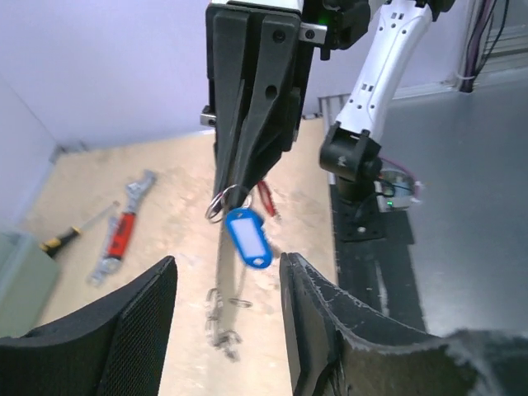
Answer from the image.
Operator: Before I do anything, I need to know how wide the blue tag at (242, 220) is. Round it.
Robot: 2 cm
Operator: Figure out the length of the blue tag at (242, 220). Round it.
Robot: 4 cm
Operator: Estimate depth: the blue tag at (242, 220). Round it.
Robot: 22 cm
